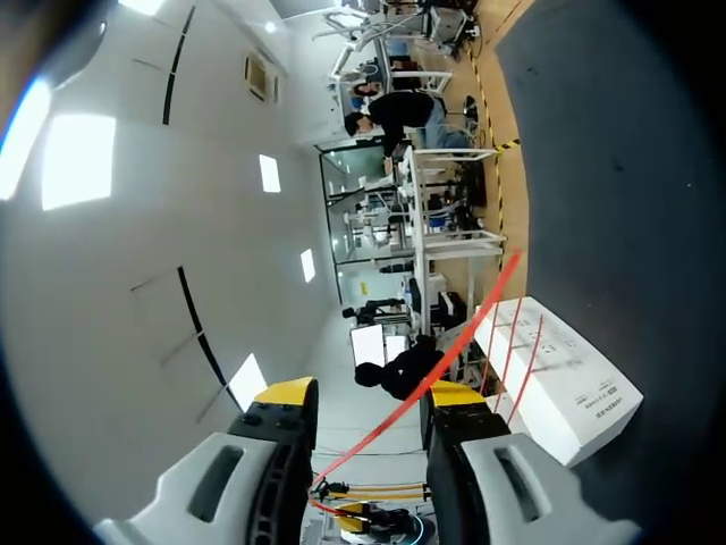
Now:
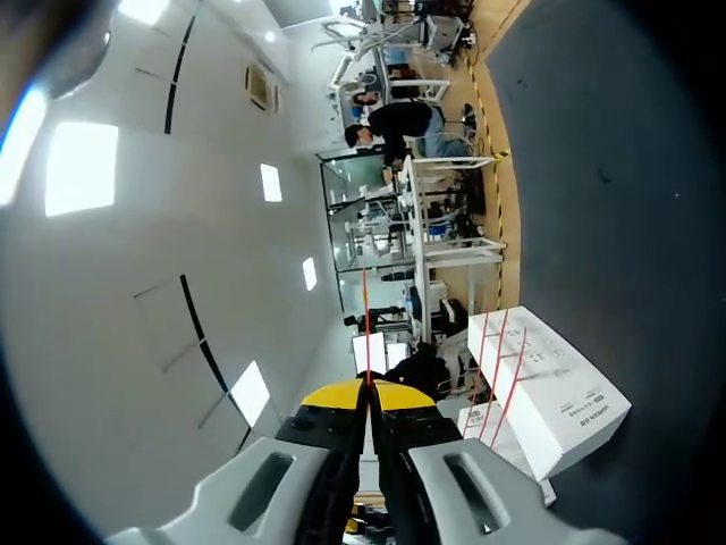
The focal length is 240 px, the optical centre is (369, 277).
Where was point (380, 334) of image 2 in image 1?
[379, 326]
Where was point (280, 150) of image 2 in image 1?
[279, 141]
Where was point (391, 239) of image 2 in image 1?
[391, 230]
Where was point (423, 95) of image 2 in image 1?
[425, 87]
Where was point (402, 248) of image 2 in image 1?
[401, 239]
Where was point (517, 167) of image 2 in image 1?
[526, 155]
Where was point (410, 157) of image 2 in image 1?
[411, 147]
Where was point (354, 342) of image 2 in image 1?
[352, 334]
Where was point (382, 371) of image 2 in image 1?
[381, 364]
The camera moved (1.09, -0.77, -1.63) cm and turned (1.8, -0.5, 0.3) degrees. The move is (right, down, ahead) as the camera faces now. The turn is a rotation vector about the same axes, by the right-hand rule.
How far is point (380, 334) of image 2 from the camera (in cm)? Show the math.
In image 1: (379, 326)
Lens distortion: small
Corrected for the turn = (379, 326) rotated by (-1.8, 0.5, -0.3) degrees = (381, 334)
Disparity in x = 381 − 380 = 1 px, too small to triangulate
Estimated depth ≈ 251.0 cm
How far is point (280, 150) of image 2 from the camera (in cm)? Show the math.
In image 1: (279, 141)
Lens distortion: too large to triangulate
Estimated depth ≈ 364.0 cm
